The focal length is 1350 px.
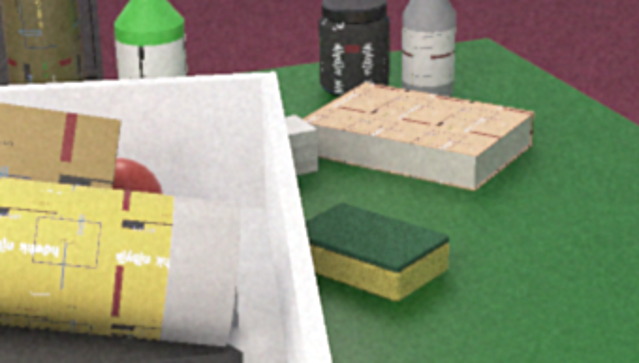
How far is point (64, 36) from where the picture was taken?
1319 millimetres

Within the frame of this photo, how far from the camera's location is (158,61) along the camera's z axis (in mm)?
1337

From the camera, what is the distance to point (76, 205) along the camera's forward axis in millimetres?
777

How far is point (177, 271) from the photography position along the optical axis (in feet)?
2.529

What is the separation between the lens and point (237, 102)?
3.697 feet

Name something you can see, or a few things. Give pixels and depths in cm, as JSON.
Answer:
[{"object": "sponge", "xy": [374, 251], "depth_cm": 102.2}, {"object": "book", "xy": [421, 134], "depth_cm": 123.6}]

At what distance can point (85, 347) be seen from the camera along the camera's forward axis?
0.793 metres
